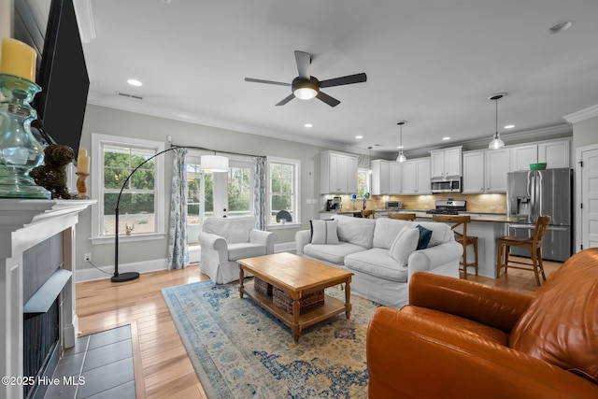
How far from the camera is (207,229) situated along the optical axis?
3.84m

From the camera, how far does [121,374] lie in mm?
1695

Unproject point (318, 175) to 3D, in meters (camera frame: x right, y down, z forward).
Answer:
(0.51, -0.65, 6.41)

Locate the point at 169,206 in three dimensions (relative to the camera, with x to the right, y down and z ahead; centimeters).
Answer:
(-228, 13, 422)

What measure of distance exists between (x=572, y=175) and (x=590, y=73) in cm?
276

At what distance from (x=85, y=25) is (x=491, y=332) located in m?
3.81

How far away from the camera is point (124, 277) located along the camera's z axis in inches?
140

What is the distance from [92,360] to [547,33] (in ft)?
15.6

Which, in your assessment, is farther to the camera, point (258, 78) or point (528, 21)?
point (258, 78)

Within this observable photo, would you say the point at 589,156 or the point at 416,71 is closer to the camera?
the point at 416,71

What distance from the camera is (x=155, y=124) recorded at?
4.10 metres

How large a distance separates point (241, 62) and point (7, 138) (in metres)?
2.33

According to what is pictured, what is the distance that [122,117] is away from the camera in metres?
3.81

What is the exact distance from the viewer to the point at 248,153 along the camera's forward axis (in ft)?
16.8

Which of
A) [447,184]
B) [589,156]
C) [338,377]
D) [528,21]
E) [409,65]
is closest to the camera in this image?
[338,377]

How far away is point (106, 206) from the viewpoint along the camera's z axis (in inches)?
149

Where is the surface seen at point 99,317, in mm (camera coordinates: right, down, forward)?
(-2061, 1216, 2473)

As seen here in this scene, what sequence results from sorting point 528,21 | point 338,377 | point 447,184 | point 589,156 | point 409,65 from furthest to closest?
point 447,184
point 589,156
point 409,65
point 528,21
point 338,377

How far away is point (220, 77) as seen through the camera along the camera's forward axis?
304 centimetres

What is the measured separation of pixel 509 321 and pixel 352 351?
1.08 metres

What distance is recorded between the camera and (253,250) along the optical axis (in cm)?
367

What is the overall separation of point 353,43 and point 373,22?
0.29 m

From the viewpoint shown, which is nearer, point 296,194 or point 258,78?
point 258,78
